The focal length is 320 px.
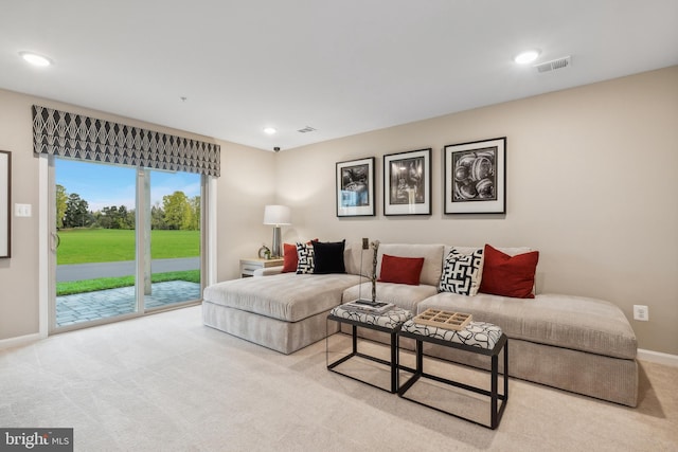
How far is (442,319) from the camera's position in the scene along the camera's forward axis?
87.1 inches

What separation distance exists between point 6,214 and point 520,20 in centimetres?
468

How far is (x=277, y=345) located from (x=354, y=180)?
8.41 feet

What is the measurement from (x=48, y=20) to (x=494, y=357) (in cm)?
349

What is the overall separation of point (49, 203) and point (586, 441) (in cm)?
493

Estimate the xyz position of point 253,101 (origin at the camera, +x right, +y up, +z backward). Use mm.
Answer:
(-916, 1342, -3393)

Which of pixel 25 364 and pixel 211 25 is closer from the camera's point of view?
pixel 211 25

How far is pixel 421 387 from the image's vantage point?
2.28m

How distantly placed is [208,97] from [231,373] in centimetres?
268

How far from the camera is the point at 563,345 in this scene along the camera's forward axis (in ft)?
7.30

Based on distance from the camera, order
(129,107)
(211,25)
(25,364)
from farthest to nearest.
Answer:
(129,107) → (25,364) → (211,25)

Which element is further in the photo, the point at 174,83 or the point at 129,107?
the point at 129,107

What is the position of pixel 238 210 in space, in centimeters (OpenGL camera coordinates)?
(-162, 26, -512)

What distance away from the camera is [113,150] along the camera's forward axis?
372 centimetres

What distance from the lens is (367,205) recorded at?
4.49 m

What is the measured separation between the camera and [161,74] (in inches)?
109

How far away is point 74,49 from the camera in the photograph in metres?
2.37

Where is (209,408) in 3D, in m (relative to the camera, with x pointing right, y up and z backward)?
(-0.84, -1.17, -2.04)

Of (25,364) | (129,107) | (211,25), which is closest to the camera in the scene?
(211,25)

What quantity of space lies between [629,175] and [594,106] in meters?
0.70

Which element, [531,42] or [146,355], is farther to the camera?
[146,355]

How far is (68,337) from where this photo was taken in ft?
10.9

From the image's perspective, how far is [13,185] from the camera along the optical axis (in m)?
3.12
